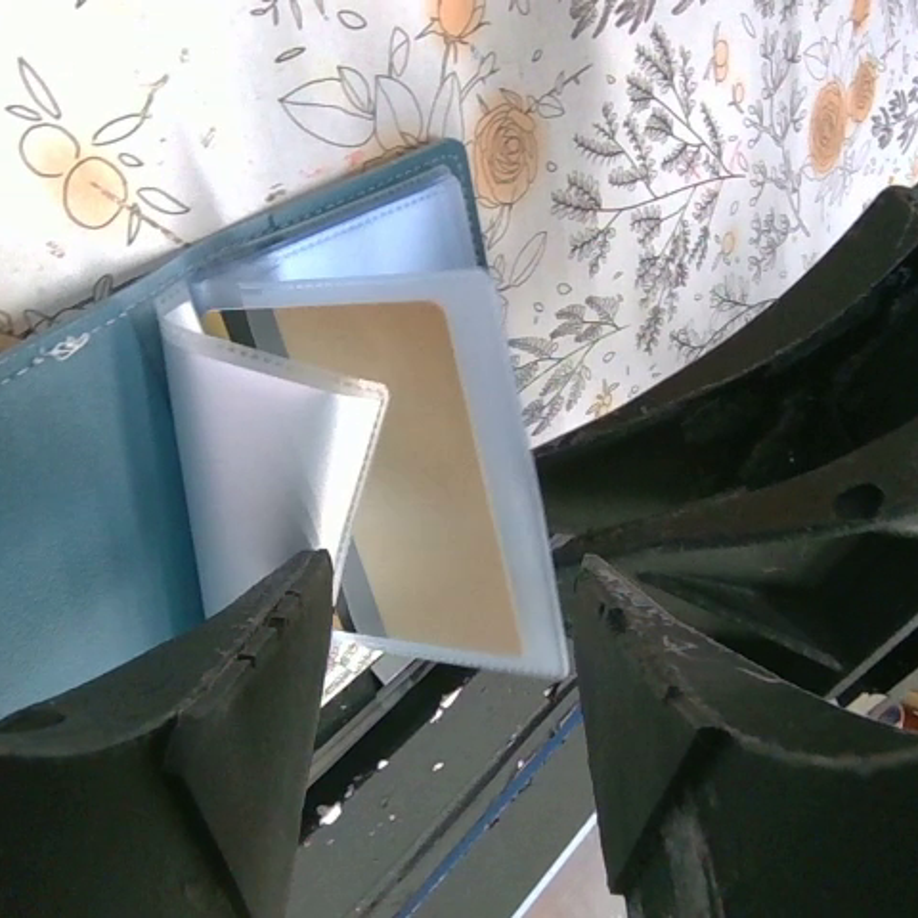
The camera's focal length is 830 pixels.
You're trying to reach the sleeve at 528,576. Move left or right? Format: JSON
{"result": "right"}

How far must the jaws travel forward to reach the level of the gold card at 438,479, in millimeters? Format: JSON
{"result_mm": 16}

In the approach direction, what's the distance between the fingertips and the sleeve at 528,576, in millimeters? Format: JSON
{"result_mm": 8}

